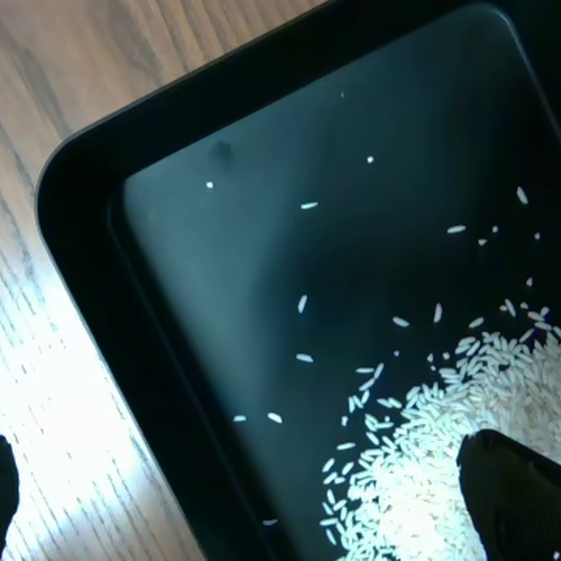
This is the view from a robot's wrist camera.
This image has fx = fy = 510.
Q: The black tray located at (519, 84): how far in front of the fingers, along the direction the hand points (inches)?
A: 4.8 in
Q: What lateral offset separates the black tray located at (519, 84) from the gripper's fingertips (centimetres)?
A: 10.3 cm right
